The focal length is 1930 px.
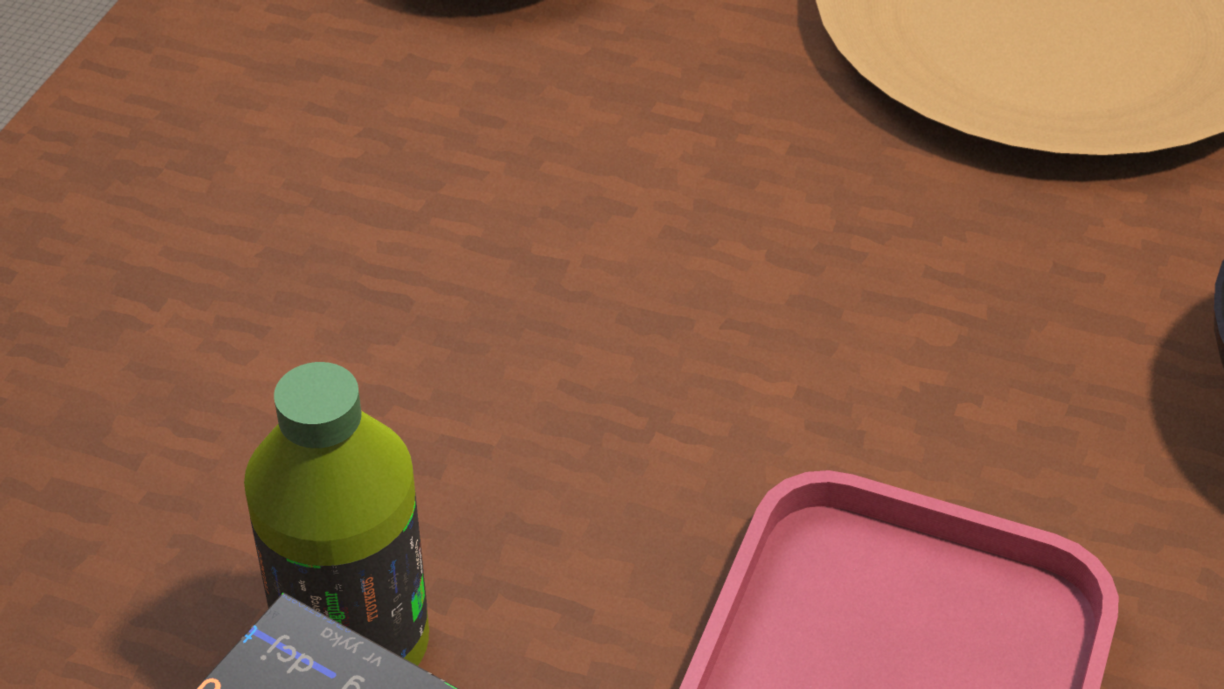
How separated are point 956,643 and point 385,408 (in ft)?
0.91

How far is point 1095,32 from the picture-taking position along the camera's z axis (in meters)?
1.08

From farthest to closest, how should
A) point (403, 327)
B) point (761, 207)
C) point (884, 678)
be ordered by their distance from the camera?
point (761, 207), point (403, 327), point (884, 678)

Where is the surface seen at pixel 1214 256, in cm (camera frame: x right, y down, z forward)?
(29.9, -4.4, 95.9)

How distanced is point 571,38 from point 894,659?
17.25 inches

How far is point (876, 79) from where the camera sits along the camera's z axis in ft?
3.34

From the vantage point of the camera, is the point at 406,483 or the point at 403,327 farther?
the point at 403,327

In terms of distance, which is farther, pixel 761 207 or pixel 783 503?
pixel 761 207

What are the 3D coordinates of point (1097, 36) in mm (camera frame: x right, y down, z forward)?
(270, -172, 1075)

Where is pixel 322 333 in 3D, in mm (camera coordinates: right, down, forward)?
(-138, -5, 917)

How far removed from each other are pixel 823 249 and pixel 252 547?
1.050 ft

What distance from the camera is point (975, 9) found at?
1.09 m

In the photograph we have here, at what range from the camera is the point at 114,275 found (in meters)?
0.94

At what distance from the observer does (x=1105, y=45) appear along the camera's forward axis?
107.0 centimetres

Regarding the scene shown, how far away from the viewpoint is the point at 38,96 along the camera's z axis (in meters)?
1.04

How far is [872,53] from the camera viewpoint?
1043 mm

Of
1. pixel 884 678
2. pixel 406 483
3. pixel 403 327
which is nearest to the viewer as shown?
pixel 406 483

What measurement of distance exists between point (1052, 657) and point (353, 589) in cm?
28.7

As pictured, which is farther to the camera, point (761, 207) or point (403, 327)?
point (761, 207)

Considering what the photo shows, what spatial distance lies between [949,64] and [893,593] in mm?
362

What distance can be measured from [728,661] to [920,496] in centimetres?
11.3

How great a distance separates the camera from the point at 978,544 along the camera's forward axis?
2.708 feet

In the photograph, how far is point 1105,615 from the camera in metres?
0.78
